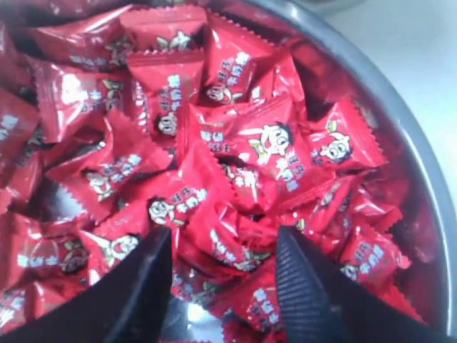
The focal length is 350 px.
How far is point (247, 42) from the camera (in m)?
0.14
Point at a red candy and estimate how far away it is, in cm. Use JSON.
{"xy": [159, 28], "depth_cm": 12.8}
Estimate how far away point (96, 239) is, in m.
0.13
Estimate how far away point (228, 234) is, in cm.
12.7
